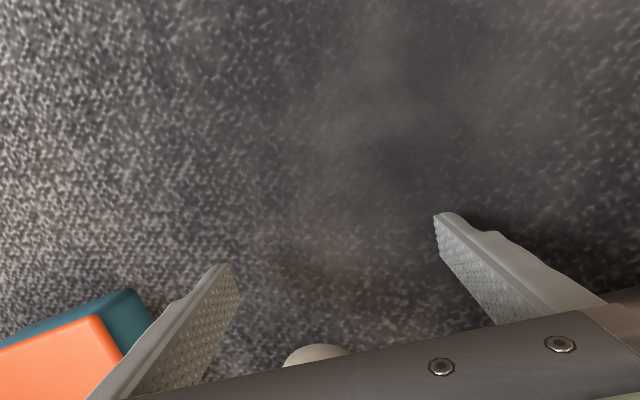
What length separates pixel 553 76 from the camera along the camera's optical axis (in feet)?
0.53

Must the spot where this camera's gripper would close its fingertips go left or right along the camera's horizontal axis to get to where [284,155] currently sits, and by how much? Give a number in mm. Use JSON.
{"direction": "left", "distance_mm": 28}

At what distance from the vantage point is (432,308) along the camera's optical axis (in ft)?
0.67

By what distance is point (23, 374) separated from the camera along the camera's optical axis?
22.0cm

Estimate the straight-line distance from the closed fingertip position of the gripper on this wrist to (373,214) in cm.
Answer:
3.6

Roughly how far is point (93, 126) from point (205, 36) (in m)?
0.10

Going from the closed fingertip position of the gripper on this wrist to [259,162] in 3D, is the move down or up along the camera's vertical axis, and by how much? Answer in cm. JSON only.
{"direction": "up", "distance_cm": 5.4}

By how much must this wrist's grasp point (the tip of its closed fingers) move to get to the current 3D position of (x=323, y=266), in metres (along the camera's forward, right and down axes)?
(0.028, -0.005, 0.009)

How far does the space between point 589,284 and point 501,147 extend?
0.295 feet

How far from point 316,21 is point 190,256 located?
16.3cm

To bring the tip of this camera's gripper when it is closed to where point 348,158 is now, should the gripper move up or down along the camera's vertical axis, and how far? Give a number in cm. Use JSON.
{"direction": "up", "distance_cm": 5.5}

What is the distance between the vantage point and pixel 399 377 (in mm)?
61

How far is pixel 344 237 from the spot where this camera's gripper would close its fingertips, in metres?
0.02

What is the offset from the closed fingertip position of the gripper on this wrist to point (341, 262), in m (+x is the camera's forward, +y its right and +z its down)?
(0.025, 0.006, 0.006)

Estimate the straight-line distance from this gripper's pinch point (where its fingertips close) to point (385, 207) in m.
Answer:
0.04

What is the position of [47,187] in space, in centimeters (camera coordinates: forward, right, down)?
(23.4, -18.8, -0.9)

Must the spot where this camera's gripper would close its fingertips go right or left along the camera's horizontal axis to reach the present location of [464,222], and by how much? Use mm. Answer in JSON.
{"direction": "right", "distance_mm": 59}

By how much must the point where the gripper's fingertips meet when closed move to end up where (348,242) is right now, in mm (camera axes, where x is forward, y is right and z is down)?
(20, 10, -7)

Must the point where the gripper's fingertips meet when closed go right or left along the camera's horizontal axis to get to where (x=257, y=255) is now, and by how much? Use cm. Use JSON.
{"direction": "left", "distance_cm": 4.7}

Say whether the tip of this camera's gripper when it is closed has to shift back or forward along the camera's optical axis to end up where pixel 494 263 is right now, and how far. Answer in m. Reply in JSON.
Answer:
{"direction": "back", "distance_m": 0.069}
